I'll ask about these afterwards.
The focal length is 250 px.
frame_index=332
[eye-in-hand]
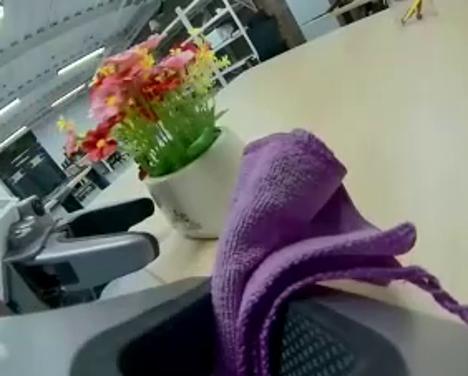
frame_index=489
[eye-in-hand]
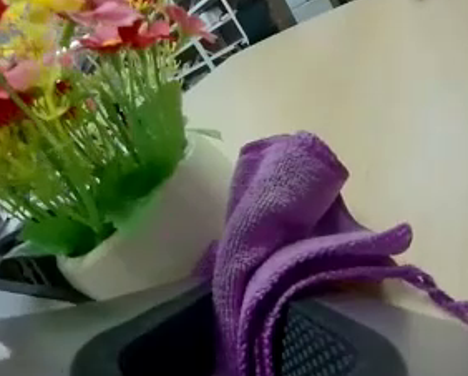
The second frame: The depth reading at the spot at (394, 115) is 181 mm.
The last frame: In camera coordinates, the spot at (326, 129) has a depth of 229 mm.
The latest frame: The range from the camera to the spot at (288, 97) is 344 mm.
